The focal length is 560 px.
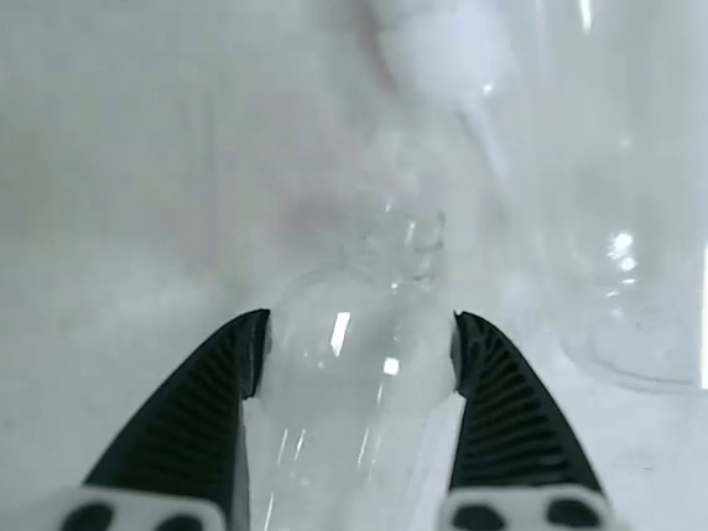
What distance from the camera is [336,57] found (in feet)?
0.383

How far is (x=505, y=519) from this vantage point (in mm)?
74

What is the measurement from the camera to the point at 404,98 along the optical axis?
119 mm

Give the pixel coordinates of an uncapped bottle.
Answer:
[350,380]

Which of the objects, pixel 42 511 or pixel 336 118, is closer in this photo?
pixel 42 511

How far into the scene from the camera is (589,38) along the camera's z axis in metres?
0.112

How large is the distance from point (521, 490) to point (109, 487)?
0.191 ft

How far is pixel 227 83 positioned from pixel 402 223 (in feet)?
0.160

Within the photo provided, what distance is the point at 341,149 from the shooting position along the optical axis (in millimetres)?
123

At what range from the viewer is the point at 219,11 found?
11.4 cm

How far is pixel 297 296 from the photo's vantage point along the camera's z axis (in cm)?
13.7

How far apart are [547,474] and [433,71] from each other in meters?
0.080

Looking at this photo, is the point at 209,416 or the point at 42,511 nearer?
the point at 42,511

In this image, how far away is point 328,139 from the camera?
0.123 metres

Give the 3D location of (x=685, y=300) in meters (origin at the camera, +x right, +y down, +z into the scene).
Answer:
(0.080, 0.008, 0.133)

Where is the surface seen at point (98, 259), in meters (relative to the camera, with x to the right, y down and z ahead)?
(-0.060, -0.001, 0.133)

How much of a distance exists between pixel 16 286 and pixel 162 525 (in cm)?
9.1

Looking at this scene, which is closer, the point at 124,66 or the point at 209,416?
the point at 209,416
